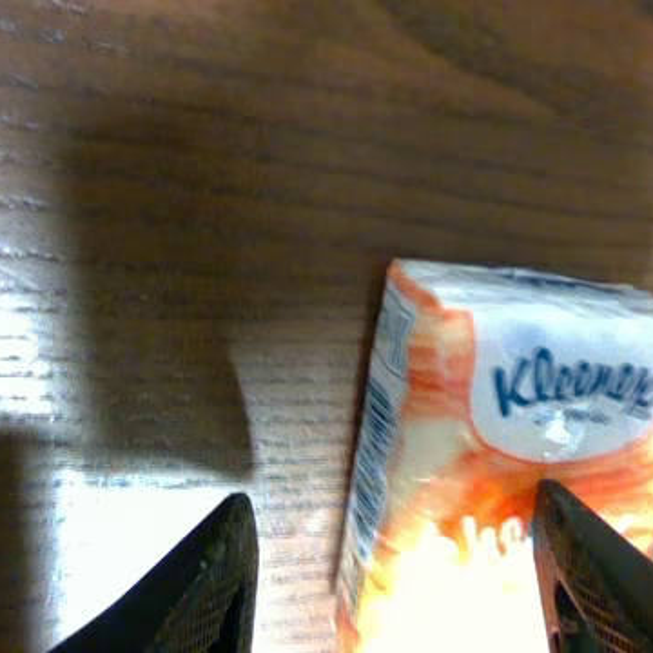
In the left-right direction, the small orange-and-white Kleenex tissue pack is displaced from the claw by 2.2 centimeters to the right.
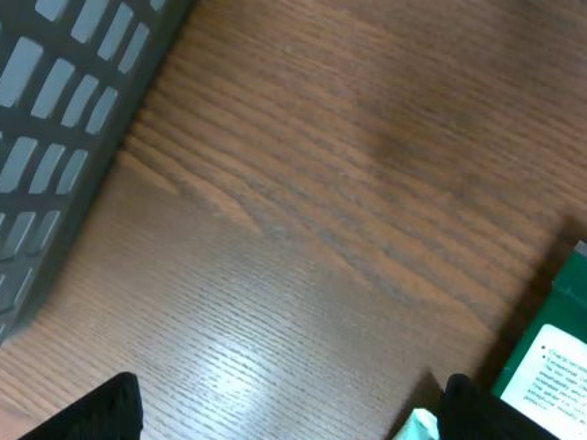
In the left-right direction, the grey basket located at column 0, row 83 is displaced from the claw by 10.2 centimeters to the left.
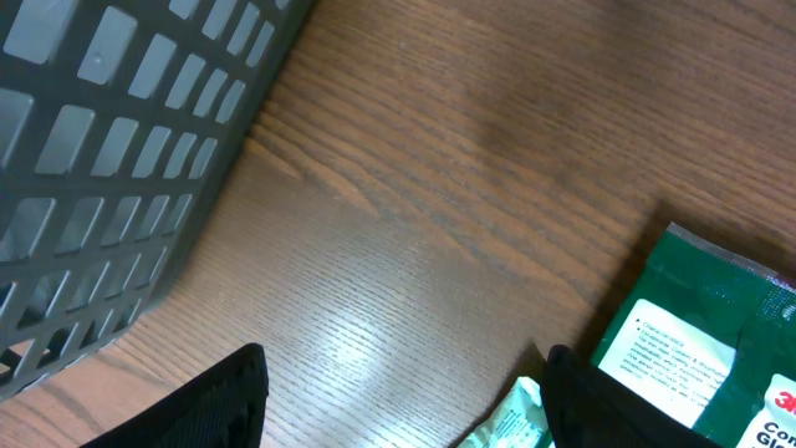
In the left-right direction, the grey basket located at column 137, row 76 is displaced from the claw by 10.2 centimeters to the left.
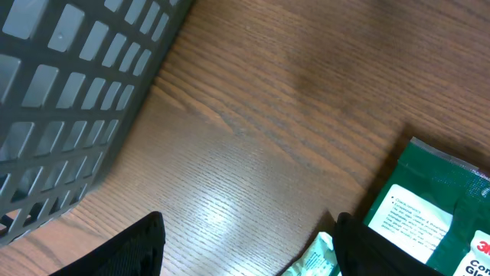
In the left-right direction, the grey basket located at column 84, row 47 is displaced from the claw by 10.2 centimeters to the left.
